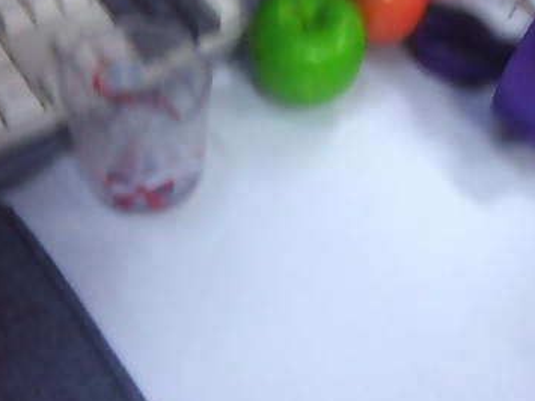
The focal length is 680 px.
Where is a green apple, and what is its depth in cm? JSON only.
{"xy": [309, 26], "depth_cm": 44.1}
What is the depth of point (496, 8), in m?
0.474
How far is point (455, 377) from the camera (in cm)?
40.4
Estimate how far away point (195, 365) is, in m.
0.380
